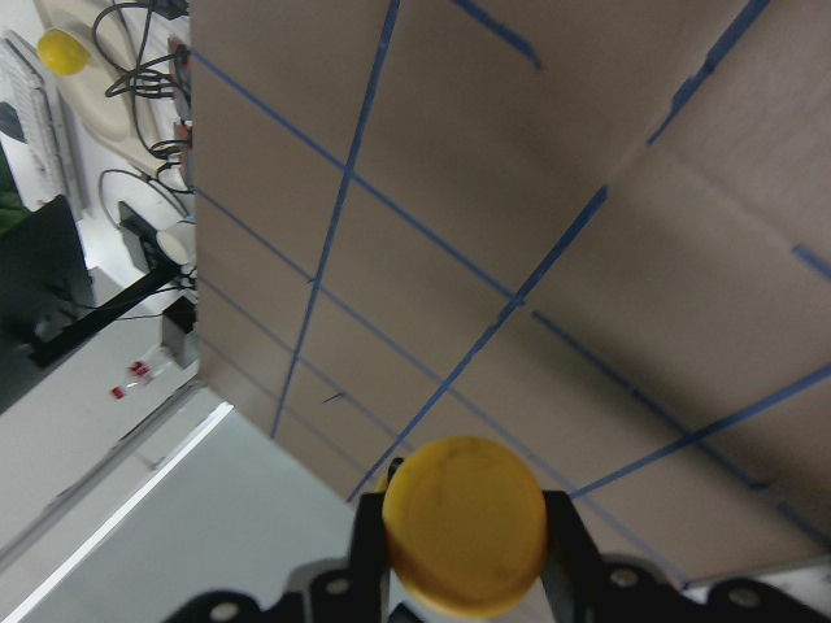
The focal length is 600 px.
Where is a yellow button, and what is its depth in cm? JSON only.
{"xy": [465, 522], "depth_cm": 13.9}
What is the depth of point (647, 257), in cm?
53.6
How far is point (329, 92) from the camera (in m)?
0.621
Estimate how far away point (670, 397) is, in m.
0.632
